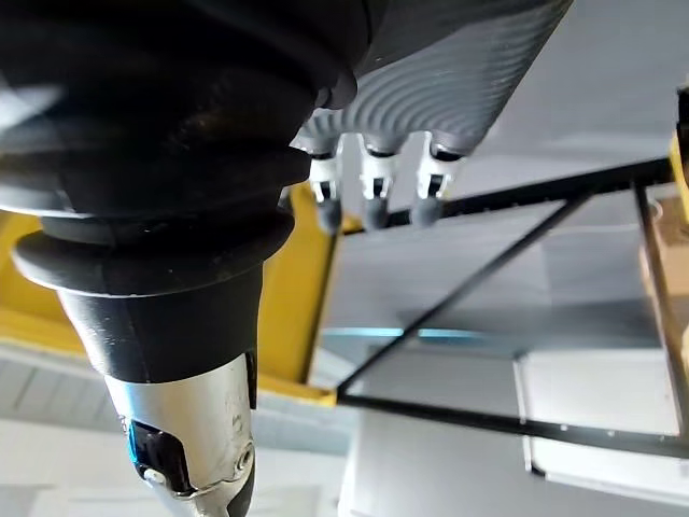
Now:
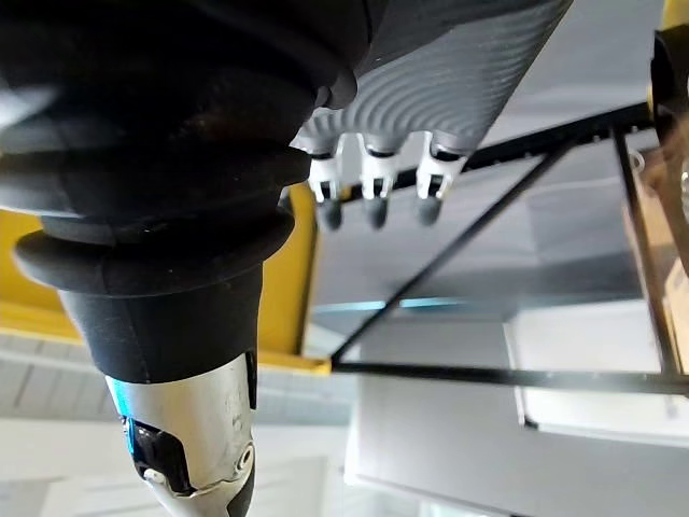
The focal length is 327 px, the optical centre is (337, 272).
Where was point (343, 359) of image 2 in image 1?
[350, 391]
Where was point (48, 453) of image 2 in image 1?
[42, 459]
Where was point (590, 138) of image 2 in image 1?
[610, 188]
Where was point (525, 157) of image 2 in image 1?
[545, 202]
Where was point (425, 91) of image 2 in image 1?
moved
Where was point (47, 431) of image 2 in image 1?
[44, 436]
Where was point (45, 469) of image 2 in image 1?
[37, 474]
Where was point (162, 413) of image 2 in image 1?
on the gripper
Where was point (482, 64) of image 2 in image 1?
on the gripper
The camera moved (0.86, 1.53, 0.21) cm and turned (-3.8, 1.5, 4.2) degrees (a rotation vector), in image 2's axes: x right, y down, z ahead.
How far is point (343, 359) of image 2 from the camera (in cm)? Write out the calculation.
In image 1: (350, 391)
Lens distortion: small
With the camera's turn undone = (350, 391) rotated by (3.8, -1.5, -4.2) degrees = (349, 366)
Parallax in y = 366 - 359 = 7 px, too small to triangulate
Estimated depth ≈ 76.0 cm
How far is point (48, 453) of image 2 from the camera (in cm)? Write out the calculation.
In image 1: (42, 459)
Lens distortion: small
With the camera's turn undone = (42, 459) rotated by (3.8, -1.5, -4.2) degrees = (51, 456)
Parallax in x = 51 - 48 = 3 px, too small to triangulate
Estimated depth ≈ 152.1 cm
